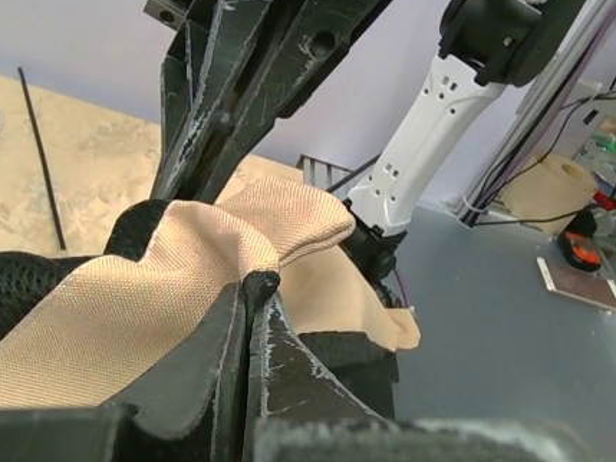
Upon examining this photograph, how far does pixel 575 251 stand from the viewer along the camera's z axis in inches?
39.01

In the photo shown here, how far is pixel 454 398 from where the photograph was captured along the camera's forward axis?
0.68m

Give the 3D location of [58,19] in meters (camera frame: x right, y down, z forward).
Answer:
(-0.367, -0.311, 0.787)

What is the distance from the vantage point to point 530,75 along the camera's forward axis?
0.51 metres

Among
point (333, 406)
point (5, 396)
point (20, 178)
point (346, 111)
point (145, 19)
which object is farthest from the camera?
point (346, 111)

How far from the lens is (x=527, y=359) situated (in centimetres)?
78.0

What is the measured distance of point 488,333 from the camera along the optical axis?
0.79 m

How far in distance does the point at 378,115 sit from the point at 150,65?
36.6cm

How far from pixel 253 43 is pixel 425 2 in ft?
2.24

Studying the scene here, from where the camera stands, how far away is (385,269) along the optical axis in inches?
25.25

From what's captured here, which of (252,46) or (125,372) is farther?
(252,46)

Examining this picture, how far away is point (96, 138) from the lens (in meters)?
0.79

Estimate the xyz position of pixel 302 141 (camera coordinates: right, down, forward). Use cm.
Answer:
(-1.1, -15.0, 93.1)

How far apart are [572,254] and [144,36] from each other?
79.7 cm

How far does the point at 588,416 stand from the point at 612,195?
590 mm

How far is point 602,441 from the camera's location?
2.363 feet

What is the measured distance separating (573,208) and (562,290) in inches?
6.89

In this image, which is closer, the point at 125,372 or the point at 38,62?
the point at 125,372

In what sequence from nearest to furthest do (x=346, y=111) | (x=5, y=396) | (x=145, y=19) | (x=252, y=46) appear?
(x=5, y=396)
(x=252, y=46)
(x=145, y=19)
(x=346, y=111)

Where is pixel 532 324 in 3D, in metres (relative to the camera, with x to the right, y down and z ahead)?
(0.327, 0.137, 0.840)

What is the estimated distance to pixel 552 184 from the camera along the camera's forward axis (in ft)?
3.28

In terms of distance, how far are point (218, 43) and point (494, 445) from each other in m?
0.17
